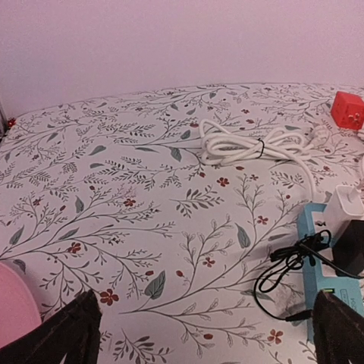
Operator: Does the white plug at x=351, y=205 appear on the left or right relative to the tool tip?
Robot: Right
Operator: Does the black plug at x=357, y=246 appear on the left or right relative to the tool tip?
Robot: Right
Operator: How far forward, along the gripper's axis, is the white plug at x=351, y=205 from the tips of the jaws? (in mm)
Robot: Roughly 134 millimeters
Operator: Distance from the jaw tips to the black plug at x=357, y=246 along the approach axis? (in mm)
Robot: Roughly 86 millimeters
